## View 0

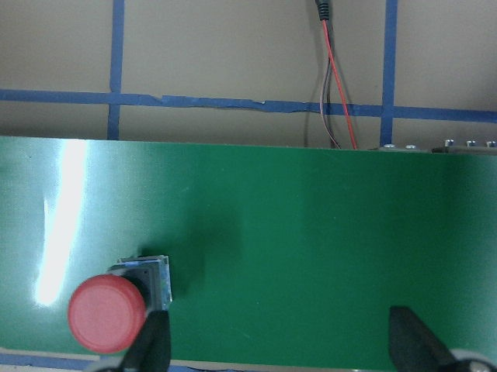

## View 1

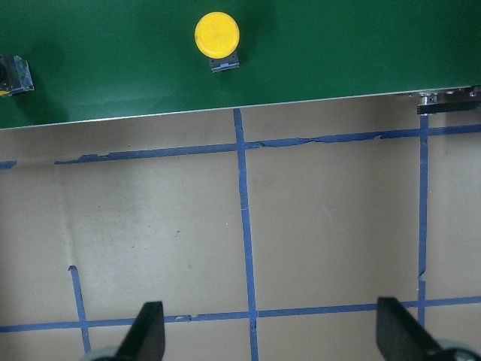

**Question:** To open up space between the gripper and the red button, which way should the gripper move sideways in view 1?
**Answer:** Right

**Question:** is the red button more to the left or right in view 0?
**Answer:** Left

